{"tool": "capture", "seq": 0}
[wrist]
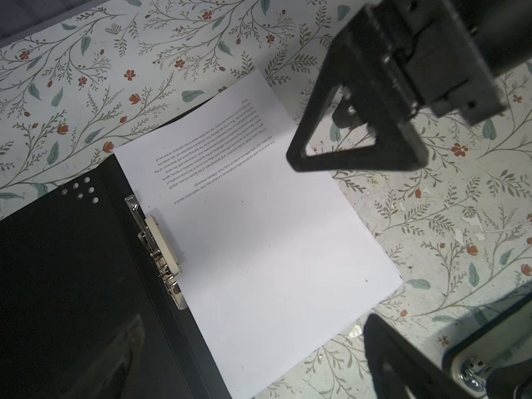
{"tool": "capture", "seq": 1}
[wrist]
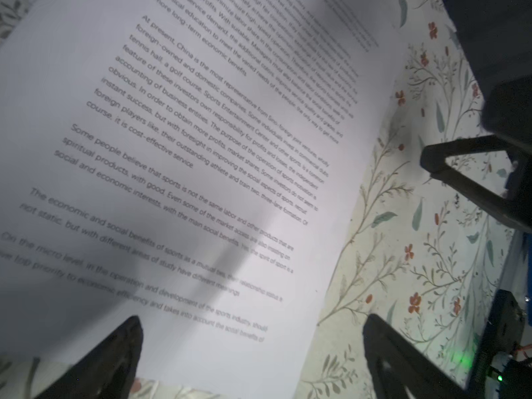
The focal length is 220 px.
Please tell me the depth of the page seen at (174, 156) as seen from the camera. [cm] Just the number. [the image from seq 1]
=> 11.8
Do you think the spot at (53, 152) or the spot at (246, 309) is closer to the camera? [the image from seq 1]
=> spot at (53, 152)
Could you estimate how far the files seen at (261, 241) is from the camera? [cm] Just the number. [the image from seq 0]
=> 26.3
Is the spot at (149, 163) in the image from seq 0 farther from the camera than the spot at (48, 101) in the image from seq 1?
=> yes
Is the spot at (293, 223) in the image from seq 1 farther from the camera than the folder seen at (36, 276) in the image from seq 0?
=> no
